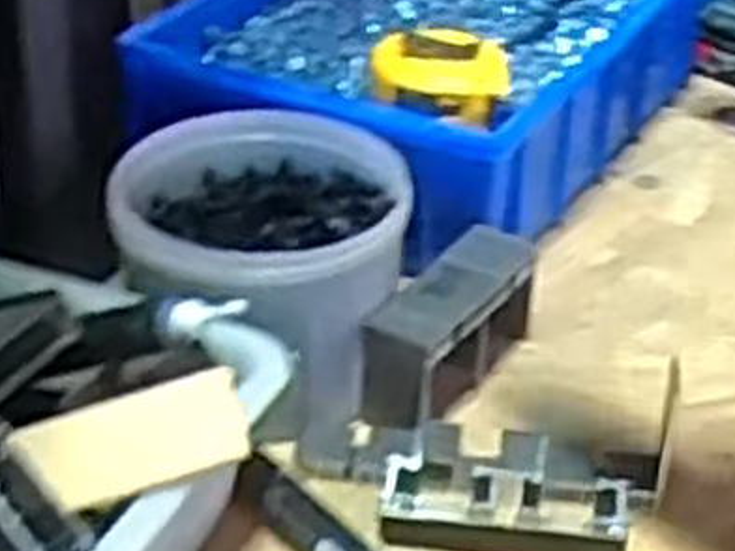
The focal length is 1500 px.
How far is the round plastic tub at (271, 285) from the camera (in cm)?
60.3
